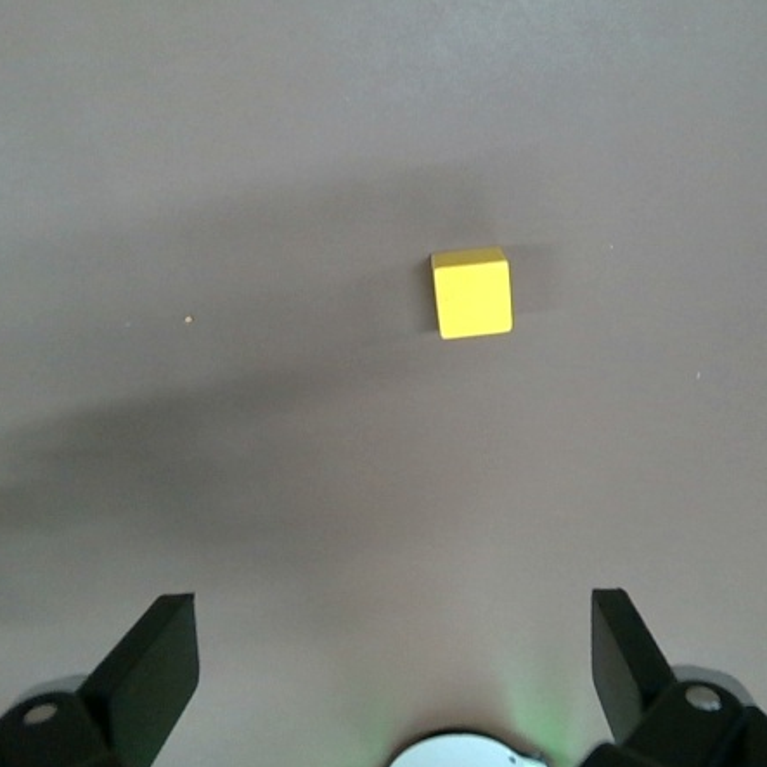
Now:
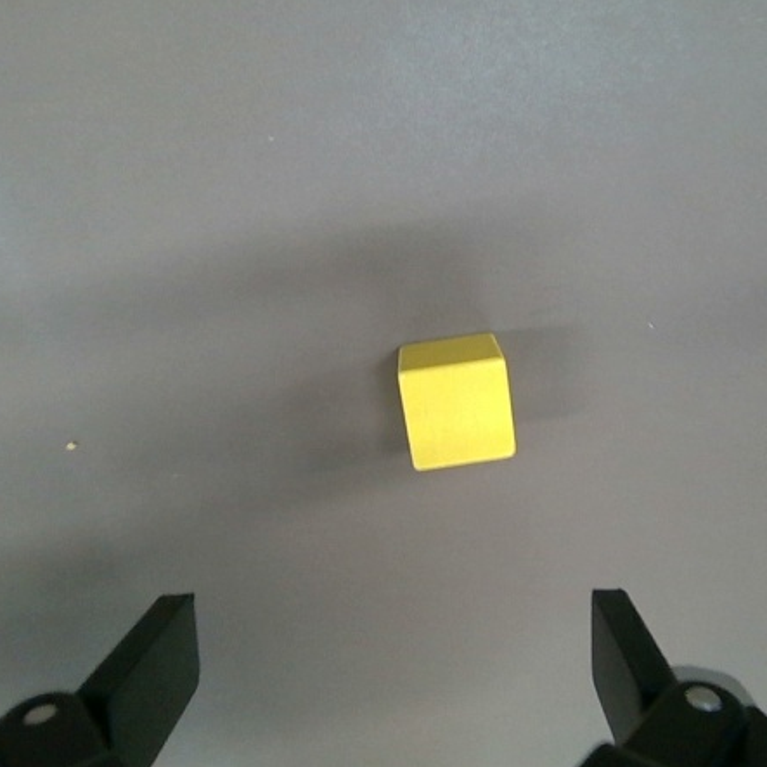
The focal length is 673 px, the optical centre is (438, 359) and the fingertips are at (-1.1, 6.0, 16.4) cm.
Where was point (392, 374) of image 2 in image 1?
[426, 273]
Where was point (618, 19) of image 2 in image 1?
[598, 23]
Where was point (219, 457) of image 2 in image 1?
[295, 330]
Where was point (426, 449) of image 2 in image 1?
[450, 324]
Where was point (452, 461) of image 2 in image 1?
[468, 333]
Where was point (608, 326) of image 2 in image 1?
[582, 245]
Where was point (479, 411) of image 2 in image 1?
[488, 298]
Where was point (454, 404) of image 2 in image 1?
[471, 293]
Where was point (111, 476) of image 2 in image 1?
[216, 343]
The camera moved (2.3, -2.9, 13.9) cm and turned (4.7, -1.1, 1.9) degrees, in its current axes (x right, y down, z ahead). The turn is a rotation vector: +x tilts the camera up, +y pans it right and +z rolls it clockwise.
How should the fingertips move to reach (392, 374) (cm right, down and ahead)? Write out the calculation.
Same point in image 1: (426, 273)
Lens distortion: small
With the camera's turn undone = (426, 273) rotated by (-4.7, 1.1, -1.9) degrees = (437, 329)
Parallax in x = 437 - 392 = 45 px
Pixels from centre = 437 - 438 = -1 px
Depth = (focal length · move right - pixels from centre · move ahead) / parallax = (673 · 2.3 - (-1) · 13.9) / 45 = (1547.9 - (-13.9)) / 45 = 1561.8 / 45 = 34.7 cm
Right of the camera = (x - centre x) · depth / focal length = (392 - 438) · 34.7 / 673 = -2.4 cm
Down from the camera = (y - centre y) · depth / focal length = (374 - 359) · 34.7 / 673 = 0.8 cm
From the fingertips = (right, down, depth) - fingertips = (-2.4, 0.8, 34.7) - (-1.1, 6.0, 16.4) = (-1.3, -5.2, 18.3) cm
Would closing now pinch that exact spot? no
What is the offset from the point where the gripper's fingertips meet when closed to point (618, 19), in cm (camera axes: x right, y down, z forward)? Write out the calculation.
Same point in image 1: (598, 23)
Lens distortion: small
With the camera's turn undone = (598, 23) rotated by (-4.7, 1.1, -1.9) degrees = (596, 83)
Parallax in y = 83 - 19 = 64 px
Pixels from centre = 83 - 359 = -276 px
Depth = (focal length · move down - pixels from centre · move ahead) / parallax = (673 · (-2.9) - (-276) · 13.9) / 64 = (-1951.7 - (-3836.4)) / 64 = 1884.7 / 64 = 29.4 cm
Right of the camera ≈ 8.0 cm
Down from the camera ≈ -15.0 cm
From the fingertips = (right, down, depth) - fingertips = (8.0, -15.0, 29.4) - (-1.1, 6.0, 16.4) = (9.1, -21.0, 13.0) cm
Would closing now pinch that exact spot? no
